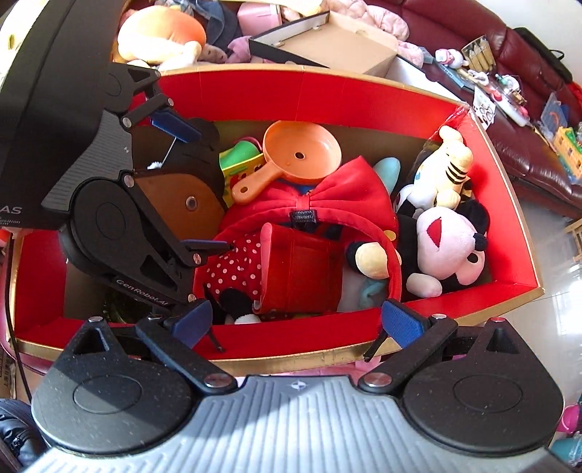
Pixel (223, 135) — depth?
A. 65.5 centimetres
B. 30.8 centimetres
B
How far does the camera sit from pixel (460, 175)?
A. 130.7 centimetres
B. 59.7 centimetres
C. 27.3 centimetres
C
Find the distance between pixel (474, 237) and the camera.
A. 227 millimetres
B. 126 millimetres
A
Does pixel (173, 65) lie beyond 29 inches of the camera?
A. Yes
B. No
B
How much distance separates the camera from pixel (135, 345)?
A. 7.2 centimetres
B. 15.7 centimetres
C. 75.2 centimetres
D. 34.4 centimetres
A
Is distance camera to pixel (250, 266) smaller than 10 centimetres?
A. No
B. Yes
A
